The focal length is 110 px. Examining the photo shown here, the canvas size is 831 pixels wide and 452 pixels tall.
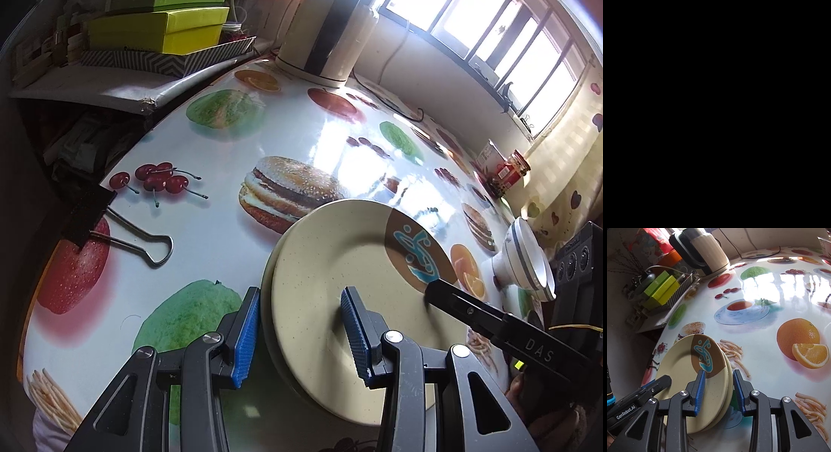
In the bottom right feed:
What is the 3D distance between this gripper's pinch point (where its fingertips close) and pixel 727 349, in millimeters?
43

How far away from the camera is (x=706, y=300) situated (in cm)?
27.1

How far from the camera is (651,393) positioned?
114mm

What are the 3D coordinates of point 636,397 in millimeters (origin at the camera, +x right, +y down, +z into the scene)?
(-96, 65, 80)

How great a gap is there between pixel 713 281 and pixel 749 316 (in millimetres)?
241

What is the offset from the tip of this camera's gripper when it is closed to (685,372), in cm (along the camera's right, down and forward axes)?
(-5.0, 0.6, 1.9)

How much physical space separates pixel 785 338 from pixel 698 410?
128 mm

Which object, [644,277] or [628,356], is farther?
[628,356]

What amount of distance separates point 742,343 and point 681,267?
22.44 inches

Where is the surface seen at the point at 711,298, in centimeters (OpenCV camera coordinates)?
(-1.9, -11.0, 26.4)

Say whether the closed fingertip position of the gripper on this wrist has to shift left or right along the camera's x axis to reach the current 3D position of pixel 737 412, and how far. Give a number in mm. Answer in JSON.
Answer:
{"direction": "right", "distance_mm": 23}

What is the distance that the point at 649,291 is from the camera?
0.370m

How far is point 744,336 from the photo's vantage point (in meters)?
0.154

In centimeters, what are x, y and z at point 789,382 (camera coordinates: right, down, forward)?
(7.9, 4.6, 9.2)

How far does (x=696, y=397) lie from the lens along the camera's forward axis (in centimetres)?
7.3

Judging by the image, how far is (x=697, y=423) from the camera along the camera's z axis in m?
0.084

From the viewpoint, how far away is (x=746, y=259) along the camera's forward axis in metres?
0.328

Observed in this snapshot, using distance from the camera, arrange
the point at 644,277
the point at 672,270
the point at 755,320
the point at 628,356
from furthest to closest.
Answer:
the point at 628,356, the point at 672,270, the point at 644,277, the point at 755,320

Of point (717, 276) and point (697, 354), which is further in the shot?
point (717, 276)

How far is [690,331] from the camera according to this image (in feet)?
0.769

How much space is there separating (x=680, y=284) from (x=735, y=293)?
1.220 feet

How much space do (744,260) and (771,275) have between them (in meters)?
0.211

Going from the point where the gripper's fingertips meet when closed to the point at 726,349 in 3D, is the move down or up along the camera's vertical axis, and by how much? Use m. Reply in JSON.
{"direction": "up", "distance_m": 0.027}

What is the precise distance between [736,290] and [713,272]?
0.193 metres

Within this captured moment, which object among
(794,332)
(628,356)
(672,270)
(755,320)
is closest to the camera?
(794,332)

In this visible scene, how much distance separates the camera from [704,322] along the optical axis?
0.223m

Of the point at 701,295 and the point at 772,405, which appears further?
the point at 701,295
